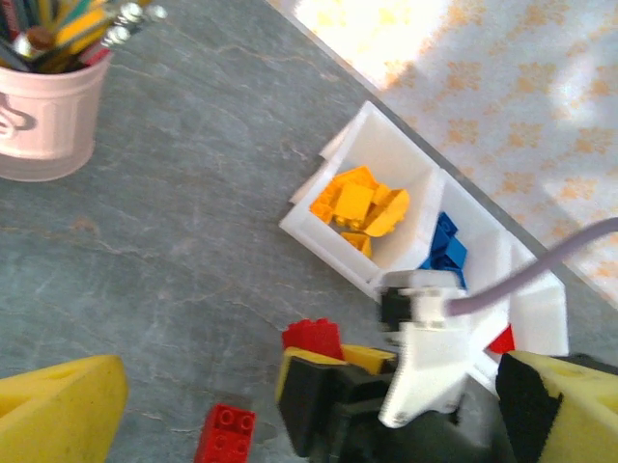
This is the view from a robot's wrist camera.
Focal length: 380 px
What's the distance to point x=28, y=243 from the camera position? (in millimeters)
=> Roughly 265 millimeters.
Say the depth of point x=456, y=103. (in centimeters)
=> Maybe 59.8 centimeters.
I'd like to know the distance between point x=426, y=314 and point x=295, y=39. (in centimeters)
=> Approximately 48.8 centimeters.
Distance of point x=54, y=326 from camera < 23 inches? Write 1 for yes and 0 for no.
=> 1
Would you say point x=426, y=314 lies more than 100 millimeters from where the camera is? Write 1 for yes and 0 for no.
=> 1
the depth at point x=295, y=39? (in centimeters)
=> Close to 54.6 centimeters.
